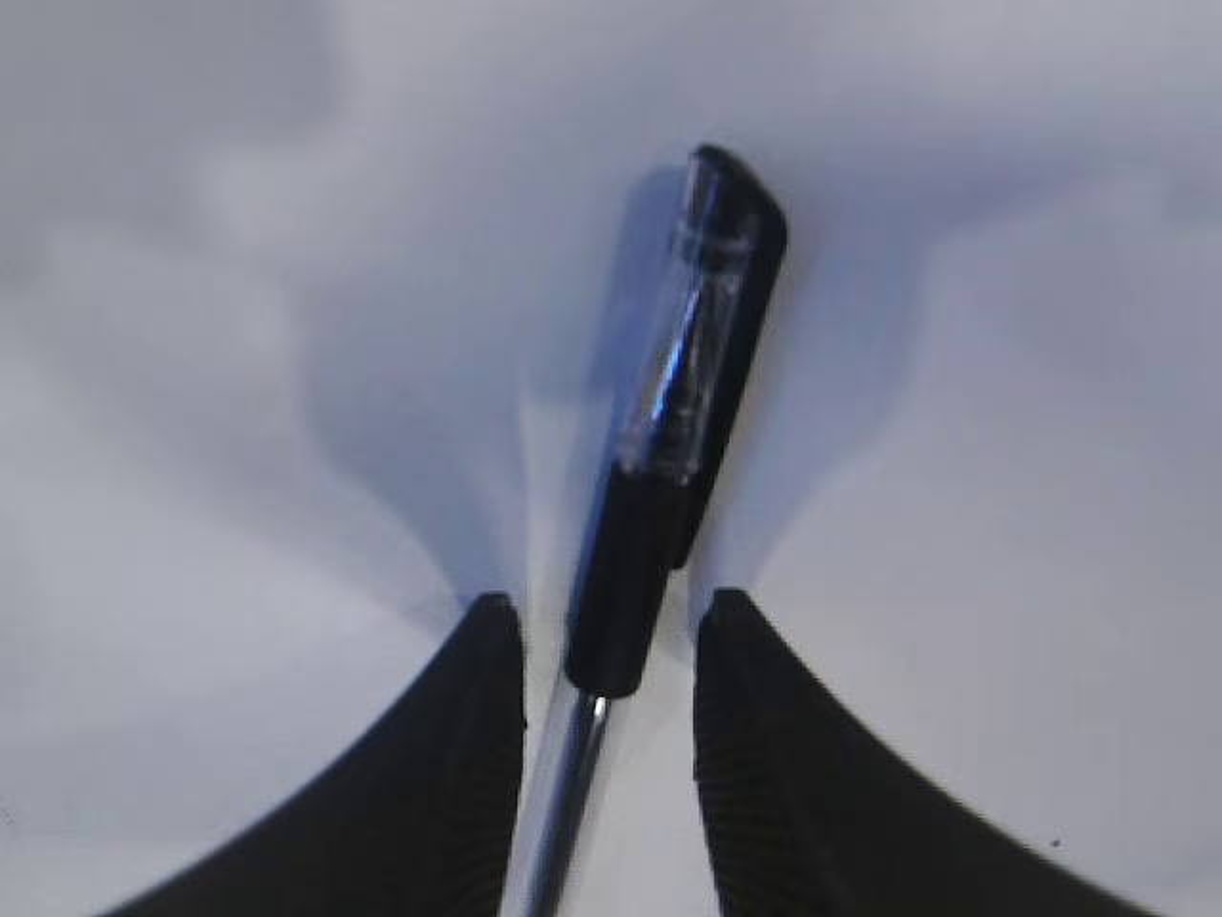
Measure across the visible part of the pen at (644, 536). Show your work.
Actual span ≈ 1.2 cm
Opposite edges: (596, 524), (690, 549)
Span in the image = √((690 − 596)² + (549 − 524)²) = 97 px
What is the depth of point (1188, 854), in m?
0.148
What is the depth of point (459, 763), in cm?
7.9
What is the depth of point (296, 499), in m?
0.118
